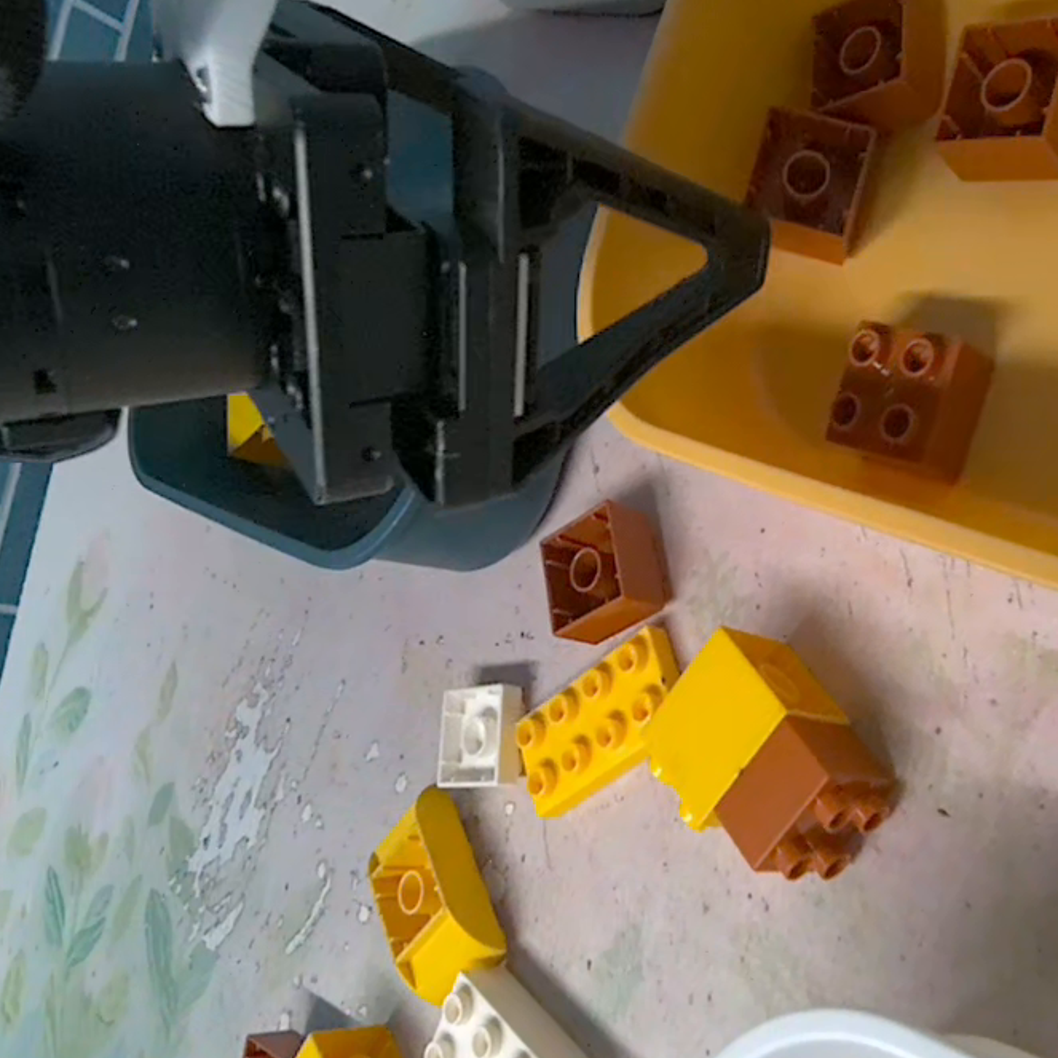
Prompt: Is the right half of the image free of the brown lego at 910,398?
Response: No

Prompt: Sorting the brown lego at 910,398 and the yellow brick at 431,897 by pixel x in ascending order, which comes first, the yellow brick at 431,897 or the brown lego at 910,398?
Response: The yellow brick

